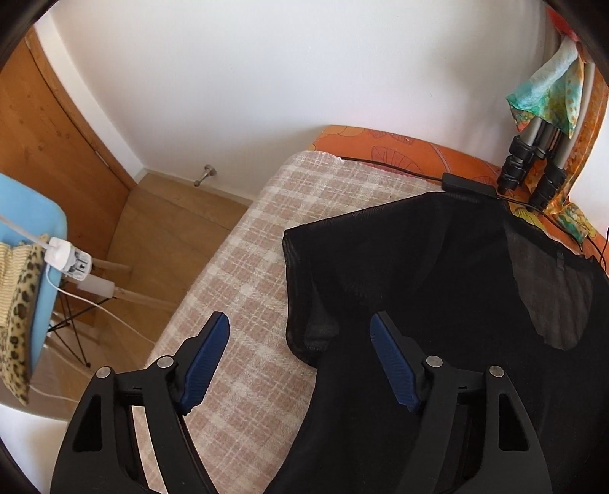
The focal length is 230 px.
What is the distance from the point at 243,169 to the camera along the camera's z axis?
0.582m

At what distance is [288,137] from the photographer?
400 mm

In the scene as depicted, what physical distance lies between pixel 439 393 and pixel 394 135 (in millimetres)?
313

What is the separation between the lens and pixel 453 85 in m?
0.167

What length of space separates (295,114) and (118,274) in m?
0.932

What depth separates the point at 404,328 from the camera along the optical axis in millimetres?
146

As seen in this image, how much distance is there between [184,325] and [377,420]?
18.8 cm

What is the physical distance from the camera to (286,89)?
30.1cm

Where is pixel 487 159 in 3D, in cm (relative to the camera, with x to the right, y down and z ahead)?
(24.5, -12.2, 21.6)

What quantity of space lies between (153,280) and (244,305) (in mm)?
694

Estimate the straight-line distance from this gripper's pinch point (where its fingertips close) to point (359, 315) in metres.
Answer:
0.051

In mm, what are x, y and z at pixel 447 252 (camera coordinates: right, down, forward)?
(122, 1, 166)

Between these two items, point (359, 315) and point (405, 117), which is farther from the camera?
point (405, 117)

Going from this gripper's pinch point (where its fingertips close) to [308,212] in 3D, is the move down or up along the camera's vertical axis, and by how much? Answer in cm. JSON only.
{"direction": "up", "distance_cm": 7.5}

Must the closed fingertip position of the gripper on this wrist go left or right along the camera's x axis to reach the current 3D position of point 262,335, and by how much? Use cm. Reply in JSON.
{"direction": "left", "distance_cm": 3.2}

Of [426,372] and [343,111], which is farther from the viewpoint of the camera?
[343,111]

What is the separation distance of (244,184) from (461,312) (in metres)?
0.640

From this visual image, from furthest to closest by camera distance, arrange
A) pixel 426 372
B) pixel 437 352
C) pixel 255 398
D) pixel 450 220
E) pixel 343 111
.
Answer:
pixel 343 111 → pixel 450 220 → pixel 255 398 → pixel 437 352 → pixel 426 372

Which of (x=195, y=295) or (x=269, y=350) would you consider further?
(x=195, y=295)

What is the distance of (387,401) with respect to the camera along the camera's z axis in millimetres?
124

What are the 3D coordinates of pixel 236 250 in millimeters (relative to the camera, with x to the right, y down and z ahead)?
(-65, -1, 230)

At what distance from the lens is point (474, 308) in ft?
0.454

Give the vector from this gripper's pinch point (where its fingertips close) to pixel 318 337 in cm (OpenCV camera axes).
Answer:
(1.2, 2.4, 2.8)

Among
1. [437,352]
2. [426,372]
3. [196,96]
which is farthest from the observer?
[196,96]

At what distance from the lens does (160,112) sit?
0.516 m

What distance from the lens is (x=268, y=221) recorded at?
0.240 meters

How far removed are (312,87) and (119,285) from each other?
965 millimetres
